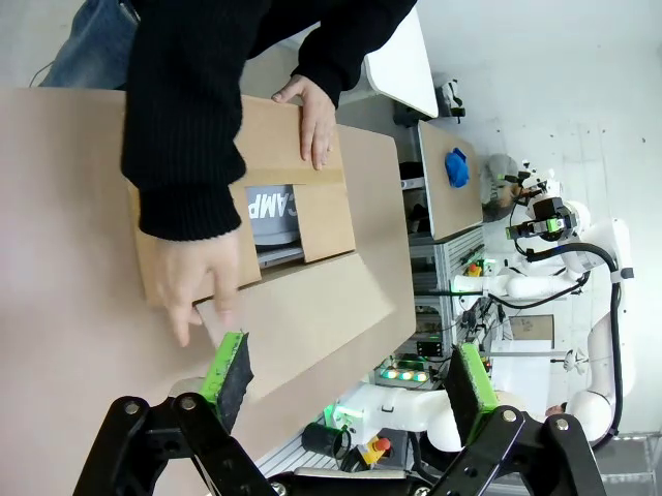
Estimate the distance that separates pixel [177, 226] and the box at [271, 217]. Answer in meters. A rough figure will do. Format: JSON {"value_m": 0.22}
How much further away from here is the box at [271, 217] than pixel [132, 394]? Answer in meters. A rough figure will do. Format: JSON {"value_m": 0.11}
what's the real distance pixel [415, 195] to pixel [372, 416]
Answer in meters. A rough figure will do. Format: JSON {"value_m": 2.00}
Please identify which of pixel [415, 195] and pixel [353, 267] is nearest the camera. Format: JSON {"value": "pixel [353, 267]"}
